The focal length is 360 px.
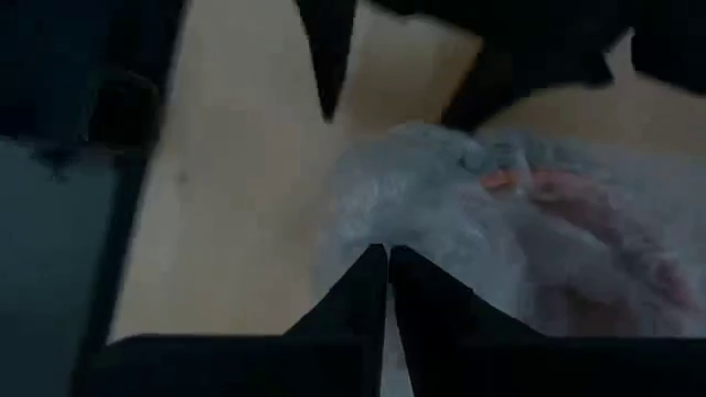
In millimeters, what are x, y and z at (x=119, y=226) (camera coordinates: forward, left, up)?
(236, 157, -18)

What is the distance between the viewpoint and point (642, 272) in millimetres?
167

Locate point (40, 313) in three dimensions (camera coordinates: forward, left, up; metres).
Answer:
(0.245, 0.218, -0.079)

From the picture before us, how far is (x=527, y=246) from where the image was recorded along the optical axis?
0.552 feet

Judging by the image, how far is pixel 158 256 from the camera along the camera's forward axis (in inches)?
9.24

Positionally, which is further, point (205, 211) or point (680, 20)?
point (205, 211)

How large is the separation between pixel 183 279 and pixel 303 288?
3.18 inches

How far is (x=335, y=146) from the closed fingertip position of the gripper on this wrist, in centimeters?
12.4

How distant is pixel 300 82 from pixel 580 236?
0.174 m

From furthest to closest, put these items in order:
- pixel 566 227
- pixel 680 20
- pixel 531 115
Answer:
pixel 531 115, pixel 566 227, pixel 680 20

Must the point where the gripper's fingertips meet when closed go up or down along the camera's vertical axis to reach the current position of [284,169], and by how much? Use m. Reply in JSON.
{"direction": "up", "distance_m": 0.038}

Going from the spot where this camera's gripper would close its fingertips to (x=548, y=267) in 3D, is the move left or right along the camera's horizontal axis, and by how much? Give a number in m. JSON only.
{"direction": "right", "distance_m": 0.082}

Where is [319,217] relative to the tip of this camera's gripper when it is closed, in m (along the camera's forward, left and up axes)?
(0.114, 0.033, 0.007)

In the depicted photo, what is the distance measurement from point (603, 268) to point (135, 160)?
10.88 inches

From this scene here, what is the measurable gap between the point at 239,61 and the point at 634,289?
24.8cm

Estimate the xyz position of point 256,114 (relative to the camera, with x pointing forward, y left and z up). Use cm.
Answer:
(22.3, 6.2, 5.4)

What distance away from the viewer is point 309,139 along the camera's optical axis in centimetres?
22.1

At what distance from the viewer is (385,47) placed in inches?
8.39

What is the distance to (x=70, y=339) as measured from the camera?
0.800 ft

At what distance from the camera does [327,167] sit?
221mm

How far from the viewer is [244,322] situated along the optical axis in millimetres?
232

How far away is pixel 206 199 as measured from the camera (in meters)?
0.229

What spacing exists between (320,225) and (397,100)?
0.293 ft

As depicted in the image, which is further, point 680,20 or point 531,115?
point 531,115

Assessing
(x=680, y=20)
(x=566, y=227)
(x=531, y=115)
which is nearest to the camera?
(x=680, y=20)

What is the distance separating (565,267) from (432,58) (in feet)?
0.441

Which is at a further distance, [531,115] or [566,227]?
[531,115]
